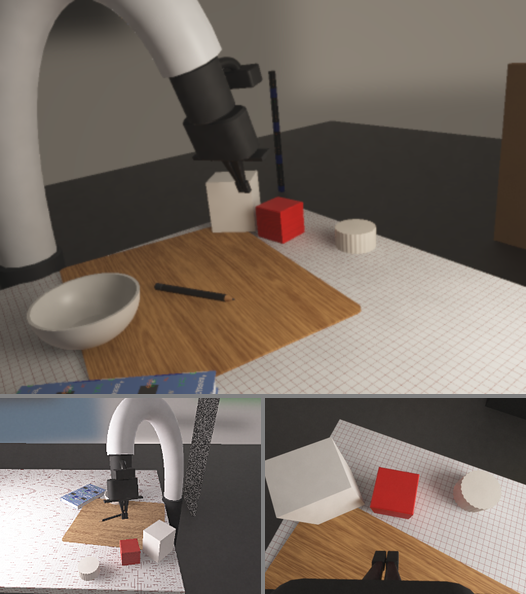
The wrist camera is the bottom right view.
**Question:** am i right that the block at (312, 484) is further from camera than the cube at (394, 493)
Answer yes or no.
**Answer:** No

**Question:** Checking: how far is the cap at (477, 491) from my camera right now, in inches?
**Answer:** 8.4 inches from the camera.

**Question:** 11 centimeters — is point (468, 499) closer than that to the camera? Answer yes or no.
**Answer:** No

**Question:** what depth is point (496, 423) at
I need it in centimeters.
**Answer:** Depth: 131.8 centimeters.

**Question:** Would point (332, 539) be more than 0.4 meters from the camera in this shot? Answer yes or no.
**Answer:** No

